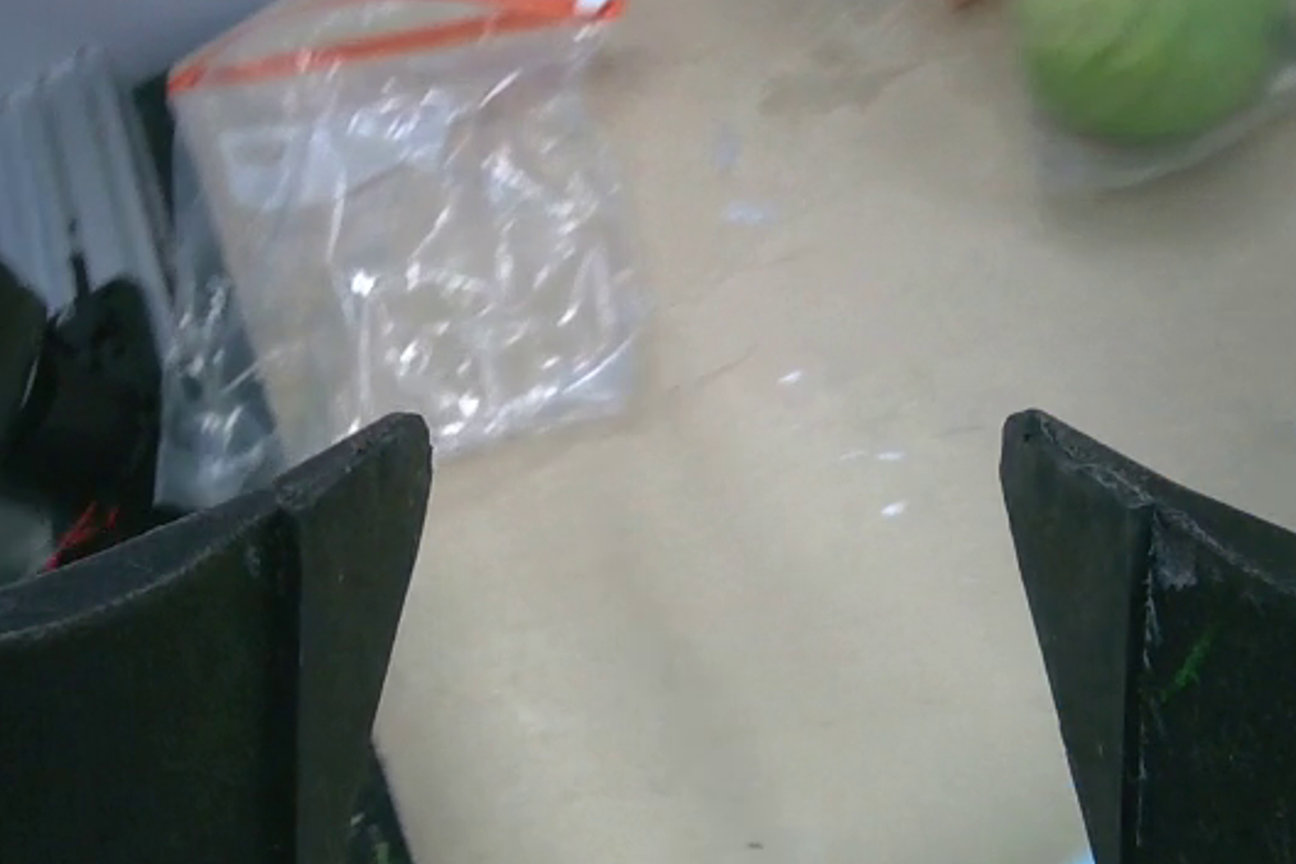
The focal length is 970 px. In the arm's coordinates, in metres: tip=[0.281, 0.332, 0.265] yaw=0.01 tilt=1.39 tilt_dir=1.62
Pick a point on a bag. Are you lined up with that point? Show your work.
Bag: pixel (401, 168)
Going straight down, the gripper lands at: (875, 671)
Error right in the picture ~ -0.231 m
Error up in the picture ~ 0.267 m
Picture right, in the arm's axes = (cos(yaw), sin(yaw)) = (cos(0.01), sin(0.01)) = (1.000, 0.010)
Picture up, in the arm's axes = (-sin(yaw), cos(yaw)) = (-0.010, 1.000)
Move = error right * picture right + error up * picture up = -0.231 * (1.000, 0.010) + 0.267 * (-0.010, 1.000) = (-0.234, 0.265) m
Target = tip + move = (0.281, 0.332) + (-0.234, 0.265) = (0.047, 0.597) m
Distance to move = sqrt((-0.234)**2 + 0.265**2) = 0.354 m
Lined up (within 0.02 m)? 0.354 >= 0.02, so no
